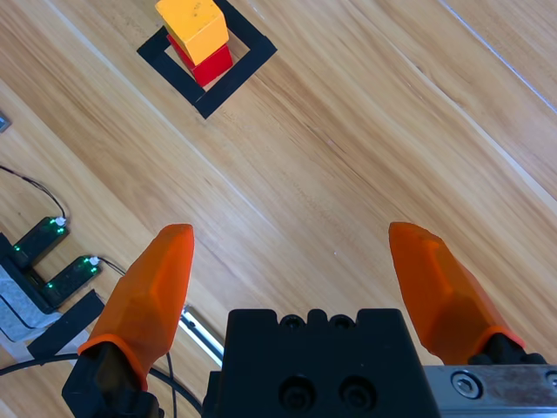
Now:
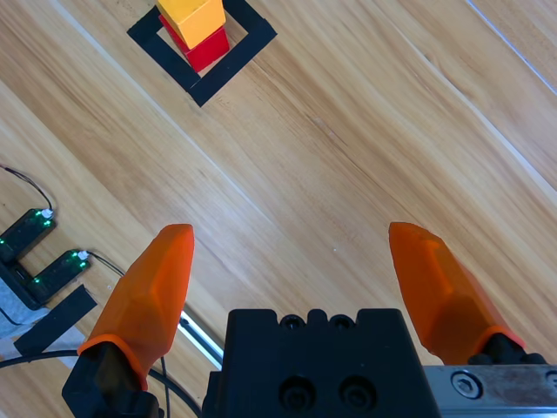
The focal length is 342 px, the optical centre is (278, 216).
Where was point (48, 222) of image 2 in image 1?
[61, 229]
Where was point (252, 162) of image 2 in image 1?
[255, 170]
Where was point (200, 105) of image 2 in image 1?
[205, 118]
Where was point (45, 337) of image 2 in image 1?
[57, 340]
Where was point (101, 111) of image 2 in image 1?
[112, 125]
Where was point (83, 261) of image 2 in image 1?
[94, 267]
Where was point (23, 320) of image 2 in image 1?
[36, 323]
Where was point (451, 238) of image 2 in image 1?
[448, 240]
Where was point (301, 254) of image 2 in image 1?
[303, 258]
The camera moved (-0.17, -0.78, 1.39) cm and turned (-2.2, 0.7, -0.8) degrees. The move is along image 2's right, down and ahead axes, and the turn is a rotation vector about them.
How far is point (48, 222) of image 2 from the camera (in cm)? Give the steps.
Same point in image 1: (61, 229)
Lens distortion: small
Without the rotation = (61, 229) rotated by (2.2, -0.7, 0.8) degrees = (55, 213)
Disparity in y = 213 - 222 = -9 px, too small to triangulate
Estimated depth: about 31.5 cm
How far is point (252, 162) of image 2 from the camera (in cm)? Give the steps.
Same point in image 1: (255, 170)
Lens distortion: small
Without the rotation = (255, 170) rotated by (2.2, -0.7, 0.8) degrees = (251, 156)
Disparity in y = 156 - 162 = -6 px, too small to triangulate
Estimated depth: about 32.7 cm
